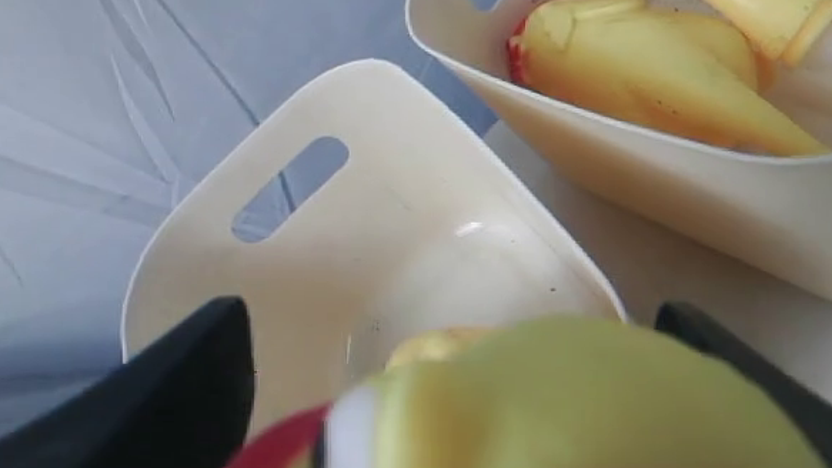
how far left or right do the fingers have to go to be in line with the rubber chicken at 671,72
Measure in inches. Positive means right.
3.8
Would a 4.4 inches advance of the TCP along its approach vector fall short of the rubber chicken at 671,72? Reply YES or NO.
YES
